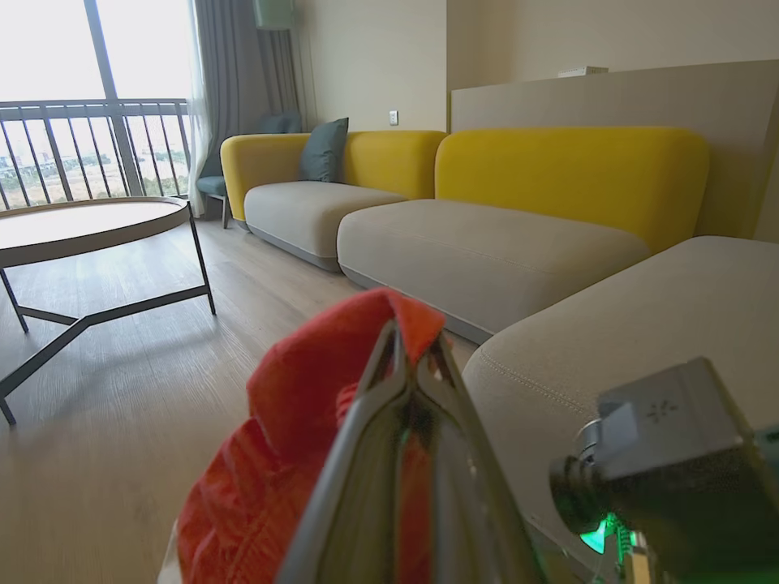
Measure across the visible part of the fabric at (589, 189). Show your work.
Physical span ≈ 109.0 cm
Endpoints: (437, 189), (703, 189)
Span in pixels = 703 − 437 = 266 px
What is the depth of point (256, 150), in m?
2.567
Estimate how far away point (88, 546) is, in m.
0.694
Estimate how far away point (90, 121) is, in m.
2.722
